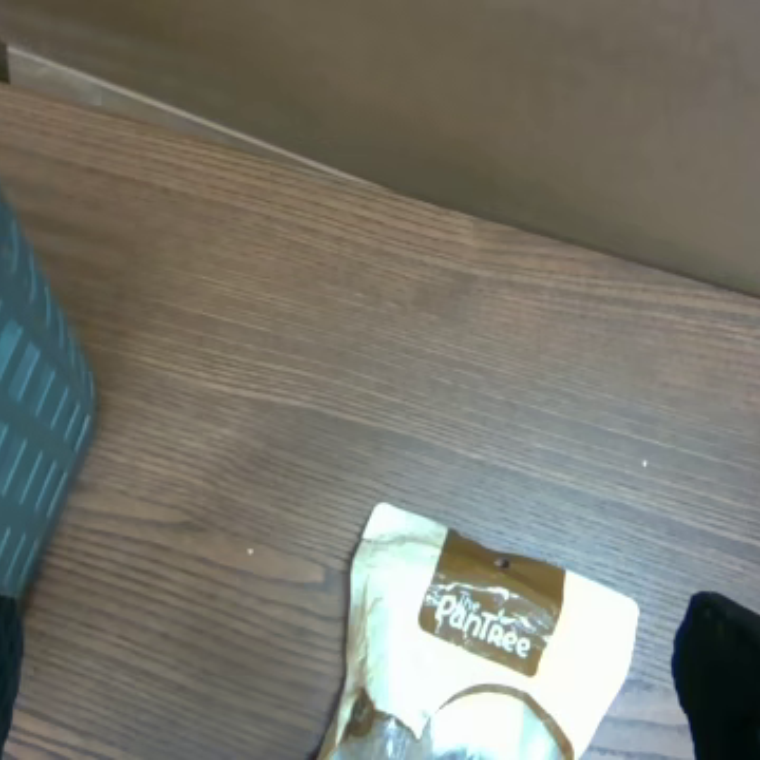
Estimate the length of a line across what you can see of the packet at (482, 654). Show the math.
True span ~ 14.8 cm
Opposite edges: (350, 631), (624, 679)
Span in the image = sqrt((624 - 350)**2 + (679 - 631)**2) = 278 px
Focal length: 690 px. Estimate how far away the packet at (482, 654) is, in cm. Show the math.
Distance from the camera = focal length * true span / span in the image = 690 * 14.8 / 278 = 36.7 cm
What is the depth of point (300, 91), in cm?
44.9
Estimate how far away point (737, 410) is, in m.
0.427
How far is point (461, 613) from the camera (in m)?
0.367
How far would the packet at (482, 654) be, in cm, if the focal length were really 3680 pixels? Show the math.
Distance from the camera = focal length * true span / span in the image = 3680 * 14.8 / 278 = 195.9 cm
